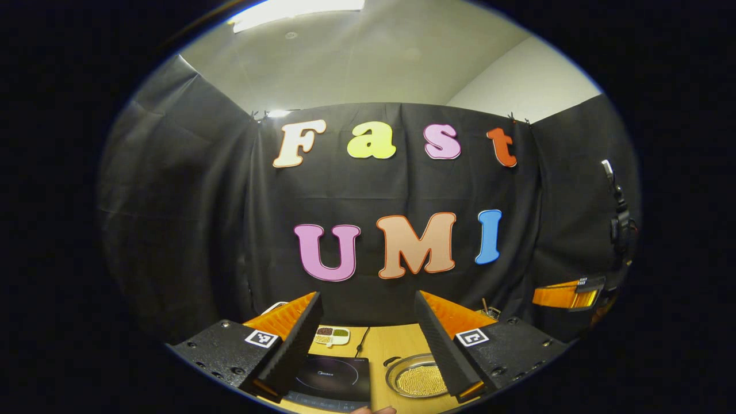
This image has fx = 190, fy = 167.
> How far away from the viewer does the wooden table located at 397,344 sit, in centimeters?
I'd say 55.8cm.
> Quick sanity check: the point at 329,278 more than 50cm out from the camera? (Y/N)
Y
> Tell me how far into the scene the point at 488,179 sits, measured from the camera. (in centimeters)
I'd say 72.1cm.
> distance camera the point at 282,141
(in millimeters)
888mm.
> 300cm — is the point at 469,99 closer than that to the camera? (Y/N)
Y
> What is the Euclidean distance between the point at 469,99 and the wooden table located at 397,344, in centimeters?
My estimate is 227.4cm.
